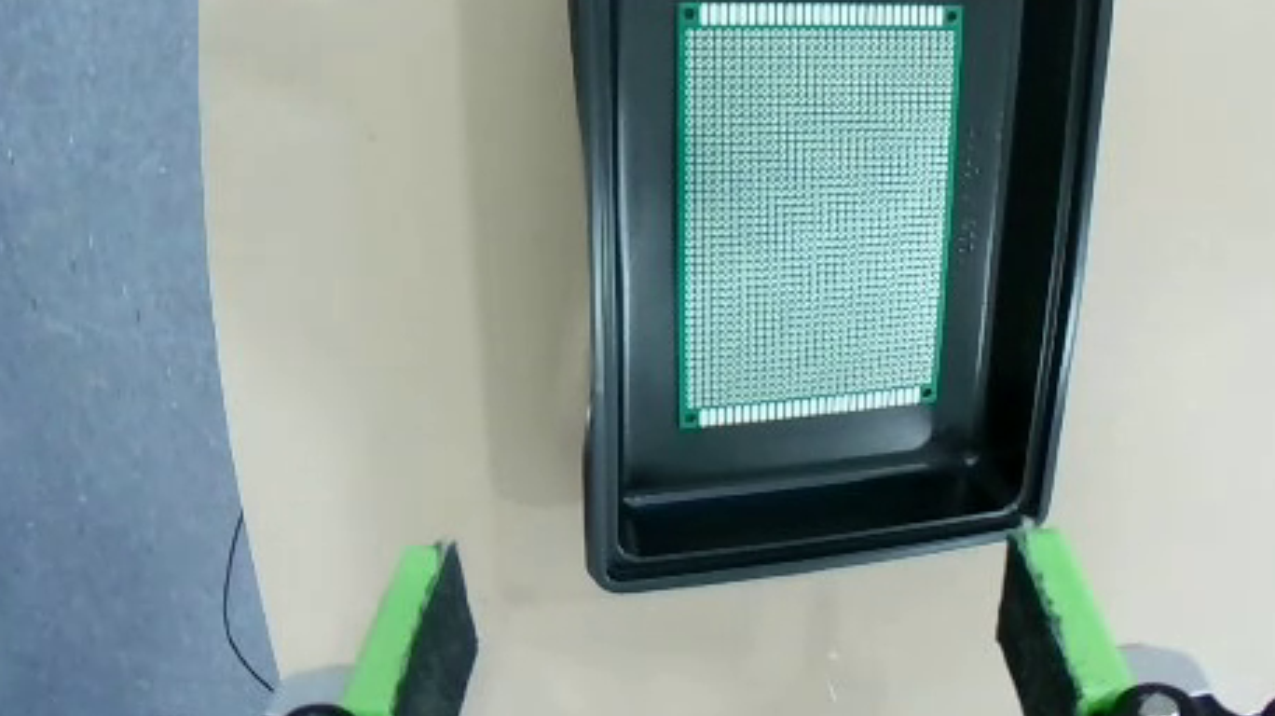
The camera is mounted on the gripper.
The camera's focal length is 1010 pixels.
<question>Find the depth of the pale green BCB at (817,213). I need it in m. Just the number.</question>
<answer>0.272</answer>
